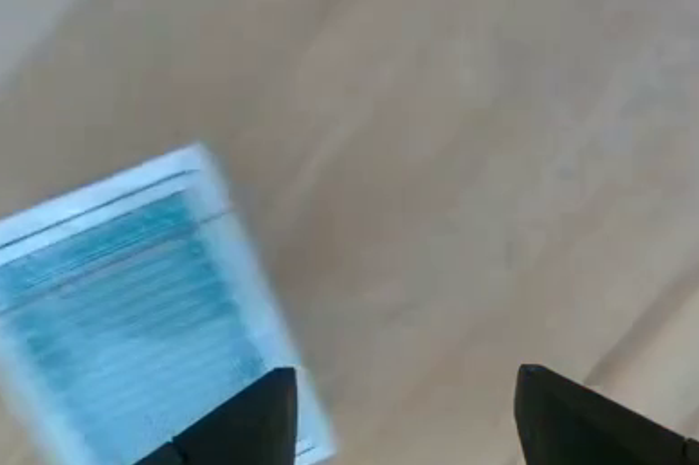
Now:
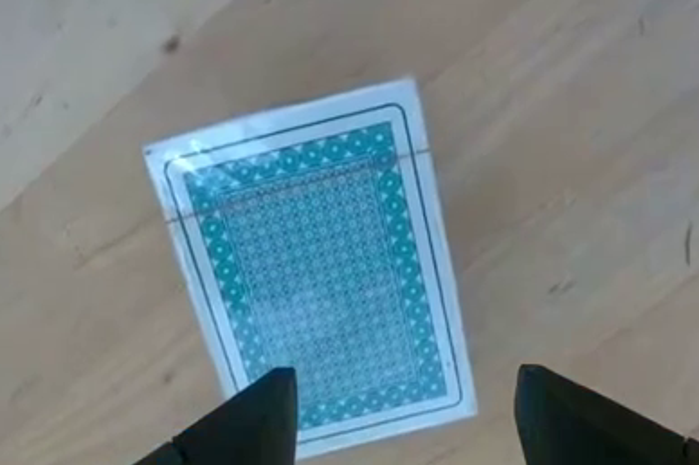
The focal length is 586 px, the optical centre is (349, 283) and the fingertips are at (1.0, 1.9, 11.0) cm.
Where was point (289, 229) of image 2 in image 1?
[102, 313]
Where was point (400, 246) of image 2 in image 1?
[222, 307]
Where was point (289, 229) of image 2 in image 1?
[101, 313]
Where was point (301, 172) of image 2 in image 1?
[100, 254]
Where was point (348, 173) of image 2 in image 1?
[150, 248]
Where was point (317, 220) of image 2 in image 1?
[131, 298]
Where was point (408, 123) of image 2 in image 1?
[202, 189]
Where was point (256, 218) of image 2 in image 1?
[64, 308]
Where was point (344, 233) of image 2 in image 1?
[162, 305]
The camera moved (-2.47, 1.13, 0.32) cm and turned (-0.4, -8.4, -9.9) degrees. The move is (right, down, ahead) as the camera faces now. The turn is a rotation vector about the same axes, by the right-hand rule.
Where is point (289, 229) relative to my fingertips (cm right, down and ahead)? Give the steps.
In image 1: (102, 313)
Lens distortion: small
Without the rotation = (102, 313) rotated by (0.4, 8.4, 9.9) degrees = (197, 274)
Shift in x = 197 - 289 = -92 px
Pixels from centre = 197 - 349 = -152 px
Depth = (focal length × move right - pixels from centre × move ahead) / shift = (586 × (-2.47) - (-152) × 0.32) / (-92) = (-1447.42 - (-48.64)) / (-92) = -1398.78 / (-92) = 15.2 cm
Right of the camera = (x - centre x) × depth / focal length = (289 - 349) × 15.2 / 586 = -1.6 cm
Down from the camera = (y - centre y) × depth / focal length = (229 - 283) × 15.2 / 586 = -1.4 cm
Offset = (right, down, depth) - fingertips = (-1.6, -1.4, 15.2) - (1.0, 1.9, 11.0) = (-2.6, -3.3, 4.2) cm
Between the fingers? no
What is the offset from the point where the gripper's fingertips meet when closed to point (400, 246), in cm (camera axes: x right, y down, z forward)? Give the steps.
In image 1: (222, 307)
Lens distortion: small
Without the rotation = (222, 307) rotated by (0.4, 8.4, 9.9) degrees = (308, 288)
Shift in x = 308 - 400 = -92 px
Pixels from centre = 308 - 349 = -41 px
Depth = (focal length × move right - pixels from centre × move ahead) / shift = (586 × (-2.47) - (-41) × 0.32) / (-92) = (-1447.42 - (-13.12)) / (-92) = -1434.3 / (-92) = 15.6 cm
Right of the camera = (x - centre x) × depth / focal length = (400 - 349) × 15.6 / 586 = 1.4 cm
Down from the camera = (y - centre y) × depth / focal length = (246 - 283) × 15.6 / 586 = -1.0 cm
Offset = (right, down, depth) - fingertips = (1.4, -1.0, 15.6) - (1.0, 1.9, 11.0) = (0.4, -2.9, 4.6) cm
Between the fingers? no
